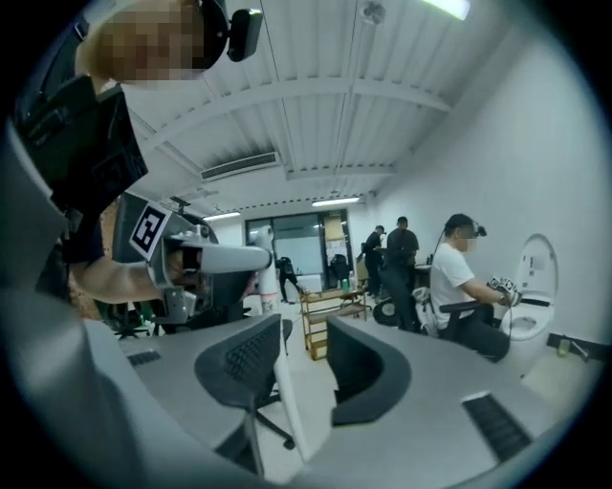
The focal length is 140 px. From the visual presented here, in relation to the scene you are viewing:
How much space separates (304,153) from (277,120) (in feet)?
2.715

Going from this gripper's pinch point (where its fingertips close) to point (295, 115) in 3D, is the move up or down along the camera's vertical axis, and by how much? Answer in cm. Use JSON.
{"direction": "up", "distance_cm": 175.8}

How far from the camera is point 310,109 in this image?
4.831 ft

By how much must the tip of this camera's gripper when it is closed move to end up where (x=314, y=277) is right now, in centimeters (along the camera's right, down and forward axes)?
(25.7, 87.9, 370.3)

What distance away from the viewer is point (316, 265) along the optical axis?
14.613 feet

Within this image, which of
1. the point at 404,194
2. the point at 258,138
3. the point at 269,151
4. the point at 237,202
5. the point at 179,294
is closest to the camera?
the point at 179,294

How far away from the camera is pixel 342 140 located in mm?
2073

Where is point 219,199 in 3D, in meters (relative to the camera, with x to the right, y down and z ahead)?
(-2.341, -1.204, 3.541)

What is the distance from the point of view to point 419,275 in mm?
1789

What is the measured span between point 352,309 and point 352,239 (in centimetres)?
301.1

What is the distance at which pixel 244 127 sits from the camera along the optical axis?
5.302 feet

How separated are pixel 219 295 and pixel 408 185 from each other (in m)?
3.315

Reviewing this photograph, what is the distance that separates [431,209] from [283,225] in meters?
3.924

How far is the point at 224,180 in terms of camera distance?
89.41 inches

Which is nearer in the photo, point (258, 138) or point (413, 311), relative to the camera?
point (413, 311)

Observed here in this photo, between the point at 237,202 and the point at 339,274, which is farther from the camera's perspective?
the point at 237,202

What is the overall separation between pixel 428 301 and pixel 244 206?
4788mm

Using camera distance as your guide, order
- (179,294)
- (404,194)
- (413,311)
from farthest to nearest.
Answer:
(404,194) > (413,311) > (179,294)

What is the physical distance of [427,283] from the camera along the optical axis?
5.264ft

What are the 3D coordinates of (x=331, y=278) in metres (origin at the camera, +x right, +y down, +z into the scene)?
(0.821, 1.101, 4.350)

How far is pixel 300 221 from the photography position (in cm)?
462.4

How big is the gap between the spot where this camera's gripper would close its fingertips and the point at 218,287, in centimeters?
14.6

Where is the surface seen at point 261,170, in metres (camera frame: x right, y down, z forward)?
(-0.717, -1.203, 2.195)

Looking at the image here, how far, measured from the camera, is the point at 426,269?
65.09 inches

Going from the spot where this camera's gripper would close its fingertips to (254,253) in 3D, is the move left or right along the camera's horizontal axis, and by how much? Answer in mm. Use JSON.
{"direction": "left", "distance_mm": 51}

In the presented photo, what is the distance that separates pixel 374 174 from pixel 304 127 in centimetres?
181.7

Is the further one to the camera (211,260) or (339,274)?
(339,274)
